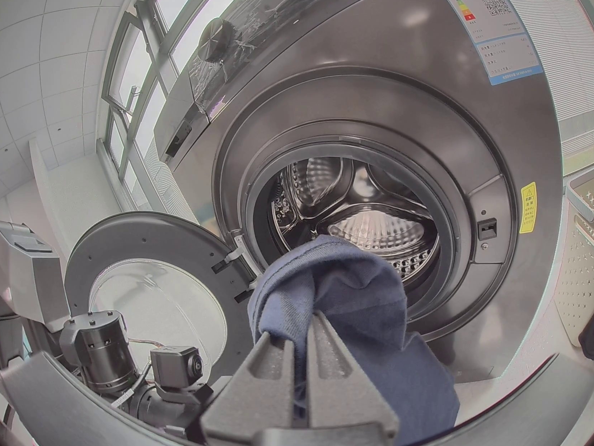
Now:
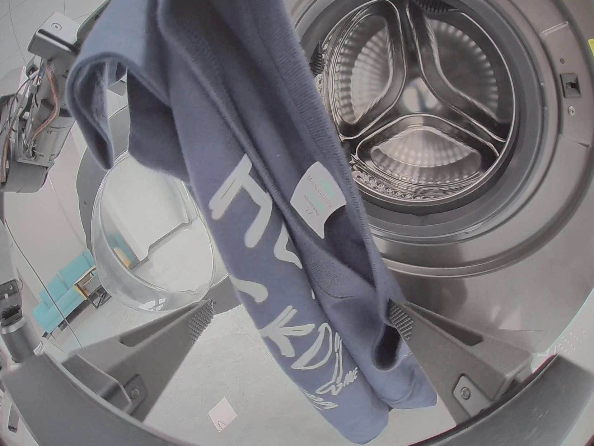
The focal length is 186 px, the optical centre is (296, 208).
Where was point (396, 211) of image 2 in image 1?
hidden
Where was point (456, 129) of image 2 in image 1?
[400, 210]
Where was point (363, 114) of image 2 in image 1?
[319, 198]
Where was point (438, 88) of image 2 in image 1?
[385, 183]
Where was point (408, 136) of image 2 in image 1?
[359, 216]
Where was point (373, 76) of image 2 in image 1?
[326, 168]
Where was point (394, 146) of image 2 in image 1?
[349, 225]
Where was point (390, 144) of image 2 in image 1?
[345, 223]
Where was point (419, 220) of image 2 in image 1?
hidden
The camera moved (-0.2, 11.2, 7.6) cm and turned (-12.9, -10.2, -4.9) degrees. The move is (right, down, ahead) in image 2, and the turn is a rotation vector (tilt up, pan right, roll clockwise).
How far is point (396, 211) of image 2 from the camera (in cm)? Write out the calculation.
Match in image 1: hidden, so can't triangulate
Depth by eye ≈ 28.2 cm
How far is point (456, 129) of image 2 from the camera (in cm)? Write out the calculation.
Match in image 1: (400, 210)
Lens distortion: too large to triangulate
Depth by eye ≈ 31.7 cm
